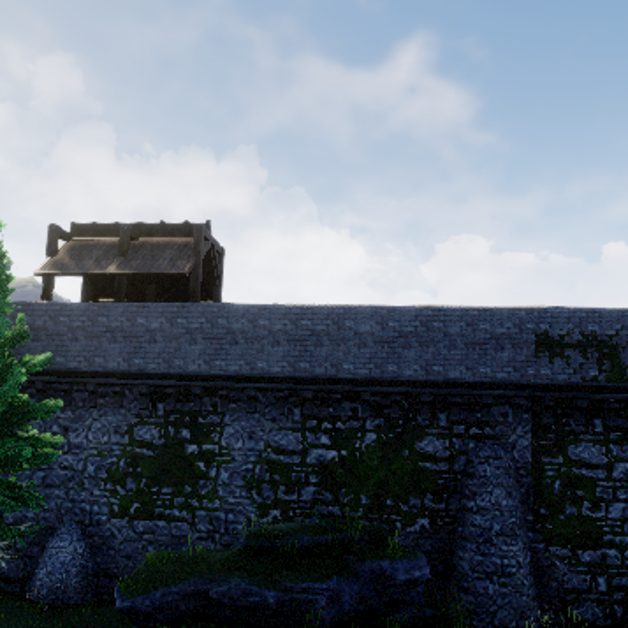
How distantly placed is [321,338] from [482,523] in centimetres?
793

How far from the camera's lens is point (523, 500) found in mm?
18002

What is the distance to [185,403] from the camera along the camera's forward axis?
65.8ft

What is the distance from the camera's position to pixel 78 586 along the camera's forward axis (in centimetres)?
1839

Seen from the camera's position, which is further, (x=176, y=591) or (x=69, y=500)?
(x=69, y=500)

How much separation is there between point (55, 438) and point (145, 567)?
4249 millimetres

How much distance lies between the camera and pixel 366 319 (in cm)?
1943

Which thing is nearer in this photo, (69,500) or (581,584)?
(581,584)

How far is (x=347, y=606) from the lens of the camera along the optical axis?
13.2 meters

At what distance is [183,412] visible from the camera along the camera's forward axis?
20004 millimetres

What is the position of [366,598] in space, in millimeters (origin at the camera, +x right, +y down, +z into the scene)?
(1340, 7285, 13663)

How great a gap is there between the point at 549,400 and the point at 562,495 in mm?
3109

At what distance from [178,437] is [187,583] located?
7017 mm

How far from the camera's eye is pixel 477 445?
1848 centimetres

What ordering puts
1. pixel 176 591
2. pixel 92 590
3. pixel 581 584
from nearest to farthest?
pixel 176 591
pixel 581 584
pixel 92 590

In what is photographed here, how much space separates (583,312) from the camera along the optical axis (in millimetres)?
18633

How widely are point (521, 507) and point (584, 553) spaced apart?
8.32 feet

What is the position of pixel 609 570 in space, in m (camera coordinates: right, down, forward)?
(9.38, 8.22, 17.23)

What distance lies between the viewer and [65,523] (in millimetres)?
19501

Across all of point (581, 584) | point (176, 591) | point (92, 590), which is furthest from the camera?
point (92, 590)

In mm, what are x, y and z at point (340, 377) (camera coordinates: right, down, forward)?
(897, 2264, 19051)

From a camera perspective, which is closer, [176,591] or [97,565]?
[176,591]

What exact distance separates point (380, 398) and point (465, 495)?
13.7 ft
